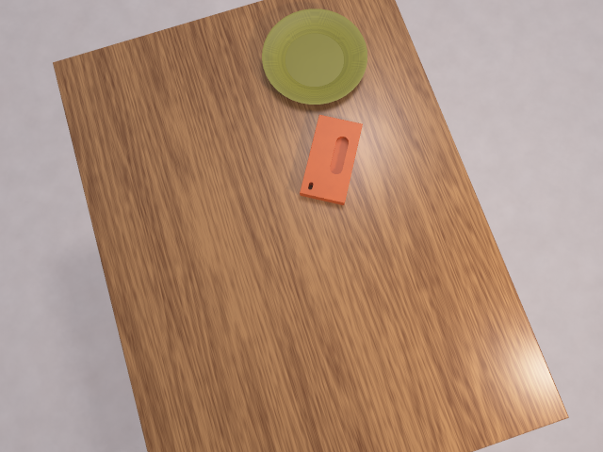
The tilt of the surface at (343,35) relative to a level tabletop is 21 degrees.
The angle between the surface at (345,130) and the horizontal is 0 degrees.
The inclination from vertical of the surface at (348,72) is 68 degrees.
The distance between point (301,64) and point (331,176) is 19.7 cm.
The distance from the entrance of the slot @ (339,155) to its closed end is 0.9 cm.
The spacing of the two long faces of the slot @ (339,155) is 1.9 cm.
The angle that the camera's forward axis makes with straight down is 12 degrees.
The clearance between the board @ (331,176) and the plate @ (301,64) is 1.6 cm.
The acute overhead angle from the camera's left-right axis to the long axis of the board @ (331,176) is 77 degrees.
